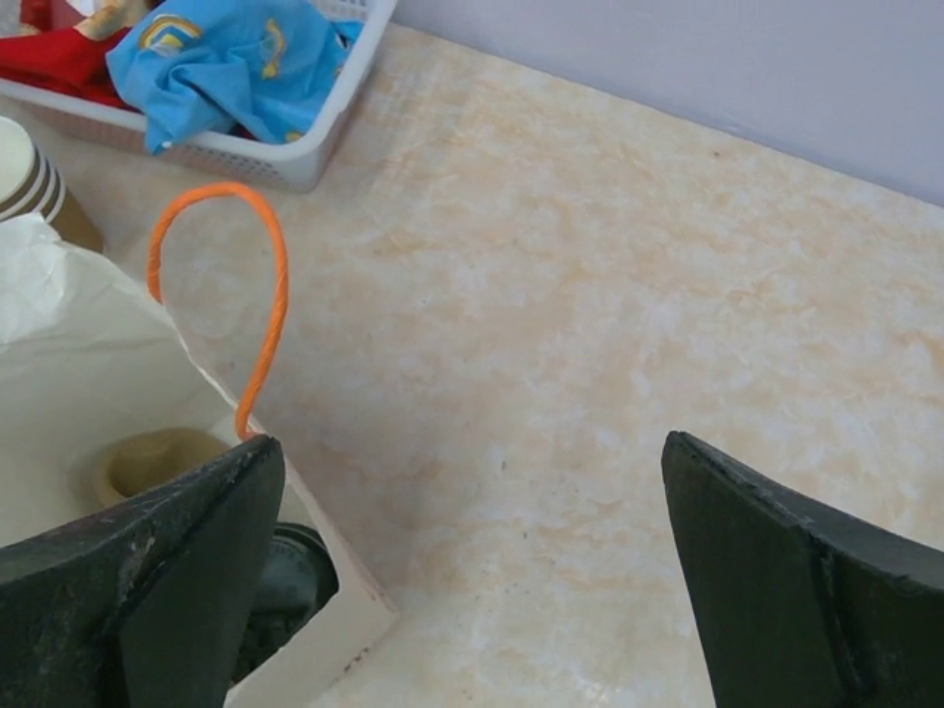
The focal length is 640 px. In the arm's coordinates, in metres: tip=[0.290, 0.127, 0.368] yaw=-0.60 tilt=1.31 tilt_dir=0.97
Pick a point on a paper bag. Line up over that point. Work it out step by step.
Paper bag: pixel (27, 357)
Where the gripper would land: (463, 589)
Error right in the image ≈ -0.221 m
Error up in the image ≈ 0.087 m
Image right, in the arm's axes = (cos(yaw), sin(yaw)) = (cos(-0.60), sin(-0.60)) = (0.825, -0.565)
Image up, in the arm's axes = (-sin(yaw), cos(yaw)) = (0.565, 0.825)
Move = error right * image right + error up * image up = -0.221 * (0.825, -0.565) + 0.087 * (0.565, 0.825) = (-0.133, 0.197) m
New position = tip + move = (0.290, 0.127) + (-0.133, 0.197) = (0.157, 0.324) m
Length of the move = sqrt((-0.133)^2 + 0.197^2) = 0.238 m
Already lined up (within 0.02 m)? 0.238 >= 0.02, so no
